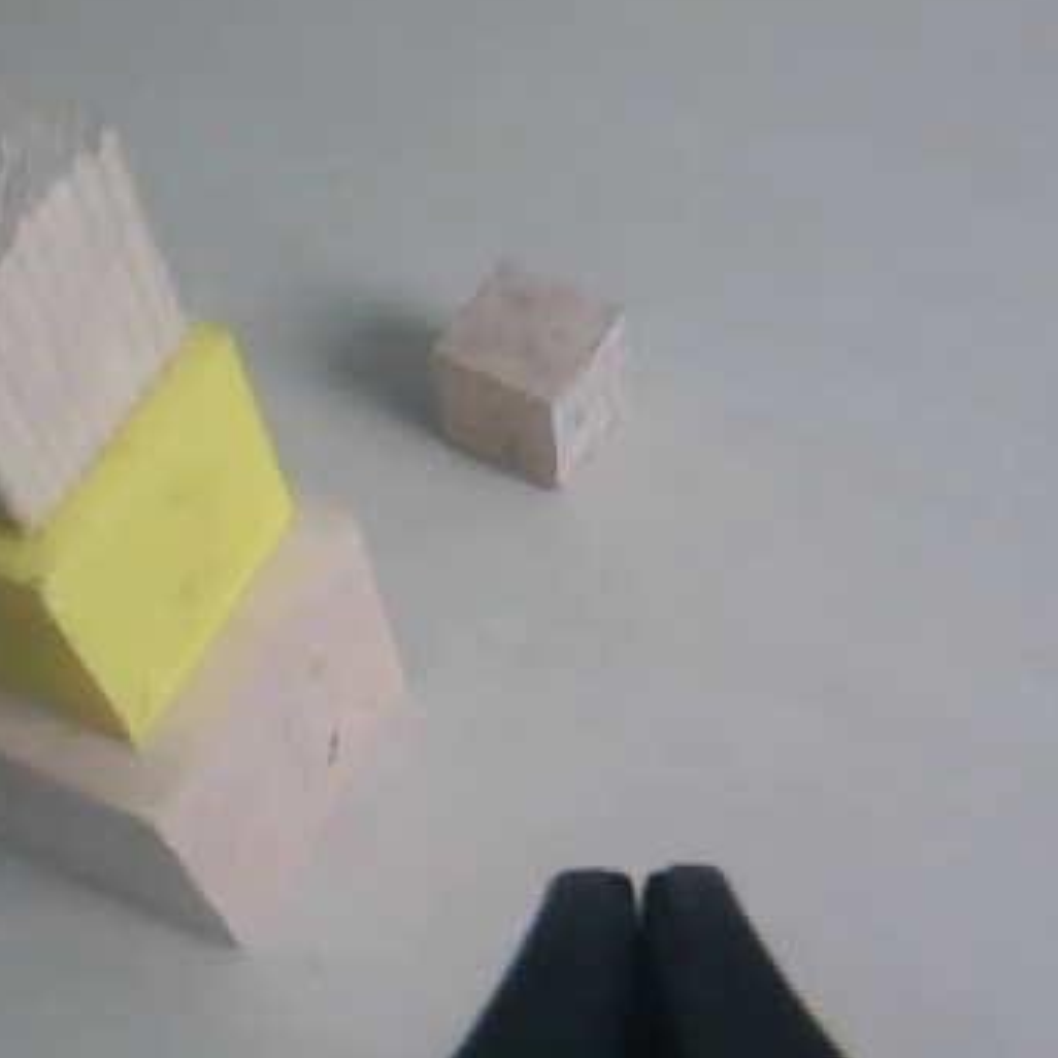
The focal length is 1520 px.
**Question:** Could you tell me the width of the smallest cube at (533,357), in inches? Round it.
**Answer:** Looks like 2 in.

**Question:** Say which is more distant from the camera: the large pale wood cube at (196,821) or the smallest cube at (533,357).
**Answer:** The smallest cube, I'd say.

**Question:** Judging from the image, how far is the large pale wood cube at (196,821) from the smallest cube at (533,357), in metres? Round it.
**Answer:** About 0.16 m.

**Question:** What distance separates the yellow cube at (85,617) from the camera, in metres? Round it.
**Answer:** 0.28 m.

